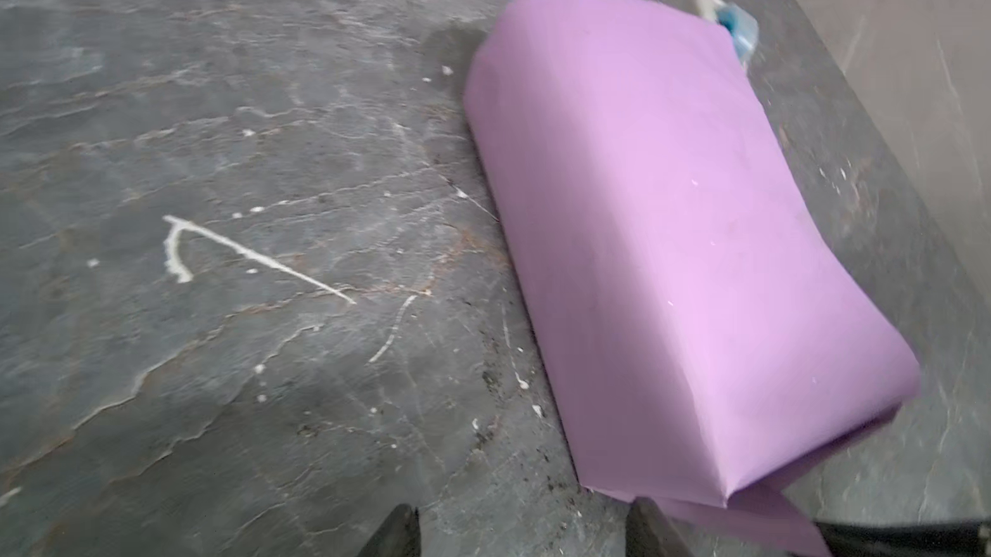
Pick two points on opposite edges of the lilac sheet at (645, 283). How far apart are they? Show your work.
Actual size ~ 14.0 cm
Edge pixels: (531, 319), (817, 231)
Size in the image = sqrt((817 - 531)**2 + (319 - 231)**2) = 299 px
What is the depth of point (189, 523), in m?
0.127
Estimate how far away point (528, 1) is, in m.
0.184
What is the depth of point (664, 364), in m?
0.145
